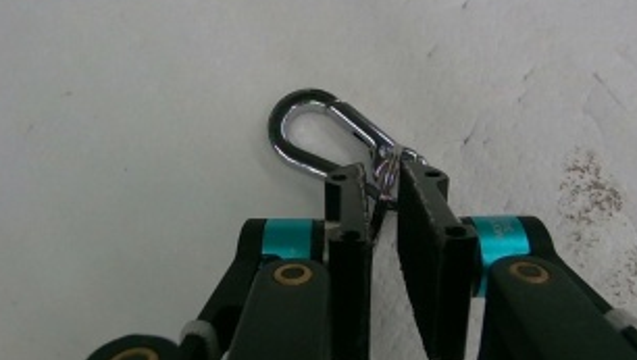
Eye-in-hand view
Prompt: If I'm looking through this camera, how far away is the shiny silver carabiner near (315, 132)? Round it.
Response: 0.13 meters or so.

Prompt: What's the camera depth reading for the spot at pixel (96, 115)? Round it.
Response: 0.14 meters.

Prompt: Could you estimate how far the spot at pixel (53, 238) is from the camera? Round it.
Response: 0.13 meters from the camera.

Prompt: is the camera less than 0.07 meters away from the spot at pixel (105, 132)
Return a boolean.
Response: false

